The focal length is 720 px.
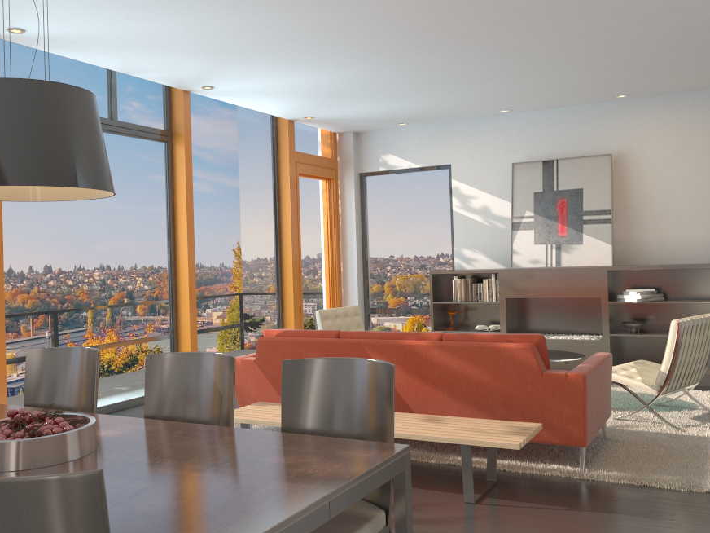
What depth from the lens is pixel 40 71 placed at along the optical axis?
6.13 meters

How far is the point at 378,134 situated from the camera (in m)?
10.1

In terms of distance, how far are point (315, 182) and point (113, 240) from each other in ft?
12.0

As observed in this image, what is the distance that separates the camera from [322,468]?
2.21 m

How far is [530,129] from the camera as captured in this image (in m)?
9.13

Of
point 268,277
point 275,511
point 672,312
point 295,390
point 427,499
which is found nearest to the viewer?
point 275,511

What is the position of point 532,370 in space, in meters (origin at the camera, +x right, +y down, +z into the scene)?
(1.06, 0.62, 4.34)

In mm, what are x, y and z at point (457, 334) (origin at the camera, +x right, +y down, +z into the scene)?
(654, 434, 4629)

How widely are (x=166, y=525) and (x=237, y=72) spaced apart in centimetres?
565

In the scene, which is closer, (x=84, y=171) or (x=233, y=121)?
(x=84, y=171)

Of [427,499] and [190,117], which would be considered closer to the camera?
[427,499]

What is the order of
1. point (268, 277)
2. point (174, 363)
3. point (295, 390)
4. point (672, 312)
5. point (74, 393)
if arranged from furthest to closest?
point (268, 277) > point (672, 312) > point (74, 393) > point (174, 363) > point (295, 390)

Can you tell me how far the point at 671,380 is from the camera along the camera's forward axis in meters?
5.33

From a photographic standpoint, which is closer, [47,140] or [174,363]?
[47,140]

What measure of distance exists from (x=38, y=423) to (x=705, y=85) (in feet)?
25.7

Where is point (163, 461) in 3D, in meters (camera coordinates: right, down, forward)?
(-0.62, 0.63, 2.35)

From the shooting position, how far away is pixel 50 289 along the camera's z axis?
6.19m

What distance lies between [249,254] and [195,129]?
166 centimetres

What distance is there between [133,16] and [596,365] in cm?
399

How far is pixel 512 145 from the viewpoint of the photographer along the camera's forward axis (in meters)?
9.25

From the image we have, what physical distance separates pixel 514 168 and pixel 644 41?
302 cm

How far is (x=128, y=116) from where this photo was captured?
7.00 m

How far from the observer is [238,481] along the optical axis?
2112mm
